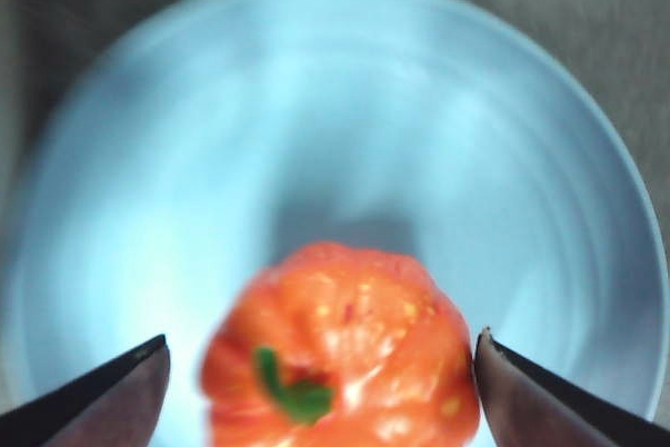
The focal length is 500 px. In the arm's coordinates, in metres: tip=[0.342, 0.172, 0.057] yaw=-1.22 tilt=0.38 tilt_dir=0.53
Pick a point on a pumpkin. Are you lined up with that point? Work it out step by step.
Pumpkin: at (342, 386)
Going straight down, the gripper lands at: (322, 347)
Error right in the picture ~ 0.006 m
Error up in the picture ~ -0.007 m
Picture right, in the arm's axes = (cos(yaw), sin(yaw)) = (cos(-1.22), sin(-1.22)) = (0.344, -0.939)
Picture up, in the arm's axes = (-sin(yaw), cos(yaw)) = (0.939, 0.344)
Move = error right * picture right + error up * picture up = 0.006 * (0.344, -0.939) + (-0.007) * (0.939, 0.344) = (-0.005, -0.008) m
New position = tip + move = (0.342, 0.172) + (-0.005, -0.008) = (0.337, 0.164) m
Distance to move = sqrt((-0.005)**2 + (-0.008)**2) = 0.009 m
Lined up (within 0.02 m)? 0.009 < 0.02, so yes
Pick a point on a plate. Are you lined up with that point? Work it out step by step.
Plate: at (326, 154)
Going straight down, the gripper lands at: (322, 347)
Error right in the picture ~ -0.003 m
Error up in the picture ~ 0.060 m
Picture right, in the arm's axes = (cos(yaw), sin(yaw)) = (cos(-1.22), sin(-1.22)) = (0.344, -0.939)
Picture up, in the arm's axes = (-sin(yaw), cos(yaw)) = (0.939, 0.344)
Move = error right * picture right + error up * picture up = -0.003 * (0.344, -0.939) + 0.060 * (0.939, 0.344) = (0.055, 0.023) m
New position = tip + move = (0.342, 0.172) + (0.055, 0.023) = (0.397, 0.195) m
Distance to move = sqrt(0.055**2 + 0.023**2) = 0.060 m
Lined up (within 0.02 m)? 0.060 >= 0.02, so no
